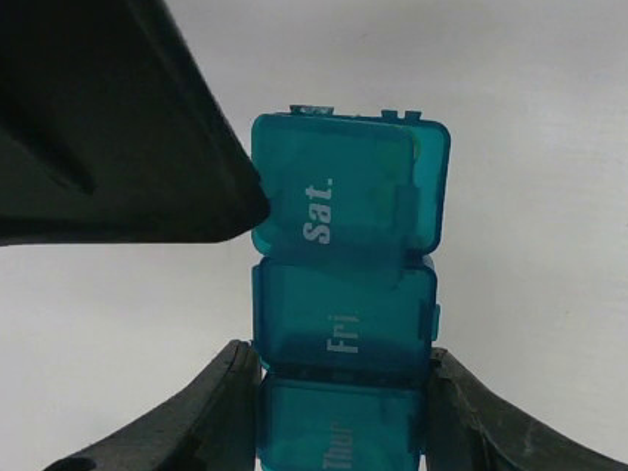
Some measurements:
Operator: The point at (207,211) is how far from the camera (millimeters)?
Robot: 103 millimeters
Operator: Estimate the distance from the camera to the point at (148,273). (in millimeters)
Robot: 308 millimeters
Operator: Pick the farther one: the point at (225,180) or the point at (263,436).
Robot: The point at (263,436)
